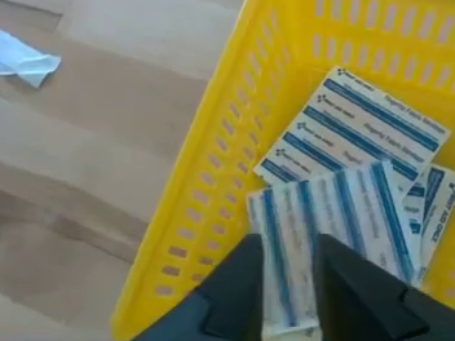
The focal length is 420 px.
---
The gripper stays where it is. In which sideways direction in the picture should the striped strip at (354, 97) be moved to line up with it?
left
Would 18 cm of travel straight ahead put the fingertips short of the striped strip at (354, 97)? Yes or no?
no
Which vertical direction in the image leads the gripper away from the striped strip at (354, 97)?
down
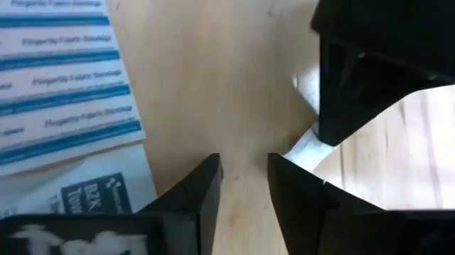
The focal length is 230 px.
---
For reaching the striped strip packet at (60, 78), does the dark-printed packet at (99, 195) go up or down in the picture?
up
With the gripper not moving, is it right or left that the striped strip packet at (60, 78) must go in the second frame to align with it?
right
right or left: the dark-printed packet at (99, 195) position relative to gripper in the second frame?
left
